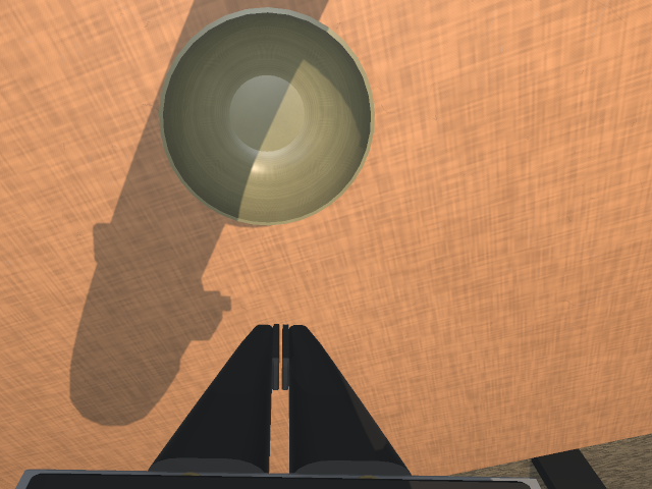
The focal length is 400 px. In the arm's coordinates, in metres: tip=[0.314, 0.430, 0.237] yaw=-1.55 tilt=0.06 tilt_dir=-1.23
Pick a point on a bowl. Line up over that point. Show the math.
Bowl: pixel (266, 116)
Spot straight below the gripper: (267, 120)
Gap right in the image: about -0.002 m
Gap up in the image: about 0.003 m
Image right, in the arm's axes = (cos(yaw), sin(yaw)) = (cos(-1.55), sin(-1.55)) = (0.021, -1.000)
Image up, in the arm's axes = (-sin(yaw), cos(yaw)) = (1.000, 0.021)
Move = gap right * image right + gap up * image up = -0.002 * (0.021, -1.000) + 0.003 * (1.000, 0.021) = (0.003, 0.002) m
Goal = tip + move = (0.314, 0.430) + (0.003, 0.002) = (0.317, 0.432) m
Distance to move = sqrt(0.003^2 + 0.002^2) = 0.004 m
Lined up to begin with (within 0.02 m)? 0.004 < 0.02, so yes
